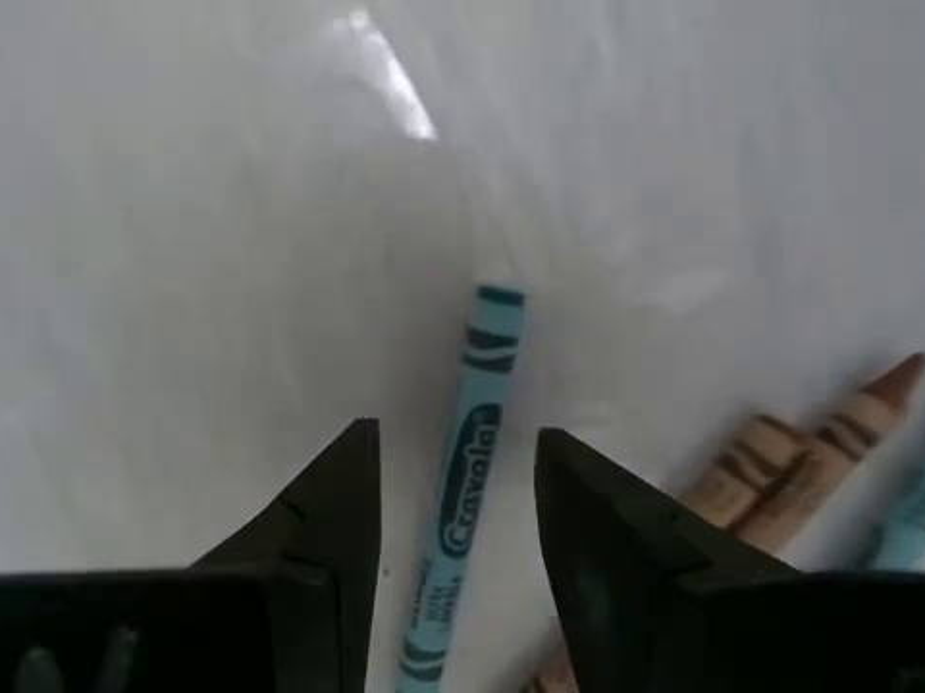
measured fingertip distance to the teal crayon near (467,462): 6 millimetres
